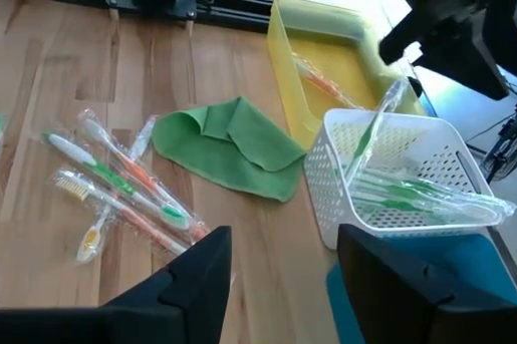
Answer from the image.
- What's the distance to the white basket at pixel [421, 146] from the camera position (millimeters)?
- ~444 millimeters
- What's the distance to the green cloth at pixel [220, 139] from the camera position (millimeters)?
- ~401 millimeters
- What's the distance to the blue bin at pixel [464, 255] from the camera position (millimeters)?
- ~374 millimeters
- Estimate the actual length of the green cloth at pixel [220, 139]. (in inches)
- ~6.8 inches
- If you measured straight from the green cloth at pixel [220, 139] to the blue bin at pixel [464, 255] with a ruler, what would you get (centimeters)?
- ~31.8 centimeters
